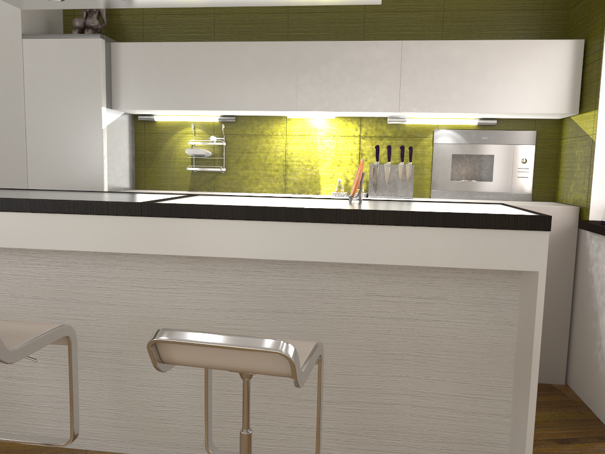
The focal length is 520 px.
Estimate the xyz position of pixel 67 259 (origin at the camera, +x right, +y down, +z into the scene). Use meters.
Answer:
(-1.01, 0.14, 2.26)

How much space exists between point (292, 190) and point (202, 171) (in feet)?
2.20

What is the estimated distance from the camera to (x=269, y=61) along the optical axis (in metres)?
3.32

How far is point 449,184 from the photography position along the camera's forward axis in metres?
3.58

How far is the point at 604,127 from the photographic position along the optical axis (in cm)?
291

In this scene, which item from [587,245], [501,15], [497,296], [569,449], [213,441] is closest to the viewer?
[497,296]

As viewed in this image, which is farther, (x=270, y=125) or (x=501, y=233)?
(x=270, y=125)

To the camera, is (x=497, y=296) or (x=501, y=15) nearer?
(x=497, y=296)

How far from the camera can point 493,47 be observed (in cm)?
315

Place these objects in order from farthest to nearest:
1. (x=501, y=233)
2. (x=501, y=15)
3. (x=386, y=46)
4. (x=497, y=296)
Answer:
(x=501, y=15)
(x=386, y=46)
(x=497, y=296)
(x=501, y=233)

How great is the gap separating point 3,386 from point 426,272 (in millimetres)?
1938

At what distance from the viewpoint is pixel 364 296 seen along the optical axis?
6.94 ft

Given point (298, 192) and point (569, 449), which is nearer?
point (569, 449)

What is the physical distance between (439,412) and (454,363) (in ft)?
0.70

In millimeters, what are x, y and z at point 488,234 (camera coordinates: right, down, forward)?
(650, 26, 1828)

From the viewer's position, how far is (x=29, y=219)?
2038 millimetres

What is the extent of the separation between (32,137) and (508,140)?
124 inches

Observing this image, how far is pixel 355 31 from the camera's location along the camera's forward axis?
140 inches

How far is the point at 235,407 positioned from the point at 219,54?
7.21ft

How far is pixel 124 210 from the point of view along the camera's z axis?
1.98 metres

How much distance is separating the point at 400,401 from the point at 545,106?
80.6 inches

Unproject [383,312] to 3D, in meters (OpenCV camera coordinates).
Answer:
(0.33, 0.34, 2.11)

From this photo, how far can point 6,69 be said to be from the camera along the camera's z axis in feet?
11.2
